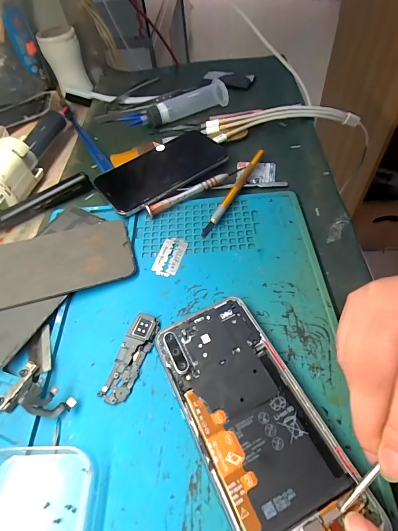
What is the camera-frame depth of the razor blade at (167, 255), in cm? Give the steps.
Opposite edges: (178, 238), (161, 276)
True span parallel to the image plane ≈ 3.7 cm
Span in the image = √((178 - 161)² + (276 - 238)²) = 42 px
Focal length ≈ 300 px
Distance from the camera = focal length × true span / span in the image = 300 × 3.7 / 42 = 26.4 cm
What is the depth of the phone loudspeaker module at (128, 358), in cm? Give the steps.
Opposite edges: (151, 315), (109, 404)
True span parallel to the image plane ≈ 7.1 cm
Span in the image = √((151 - 109)² + (404 - 315)²) = 98 px
Distance from the camera = focal length × true span / span in the image = 300 × 7.1 / 98 = 21.7 cm
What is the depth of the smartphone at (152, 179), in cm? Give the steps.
Opposite edges: (107, 202), (222, 145)
True span parallel to the image plane ≈ 13.8 cm
Span in the image = √((222 - 107)² + (202 - 145)²) = 128 px
Distance from the camera = focal length × true span / span in the image = 300 × 13.8 / 128 = 32.3 cm
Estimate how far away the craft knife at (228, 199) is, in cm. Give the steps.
Opposite edges: (262, 149), (202, 237)
True span parallel to the image plane ≈ 10.7 cm
Span in the image = √((262 - 202)² + (237 - 149)²) = 107 px
Distance from the camera = focal length × true span / span in the image = 300 × 10.7 / 107 = 30.0 cm
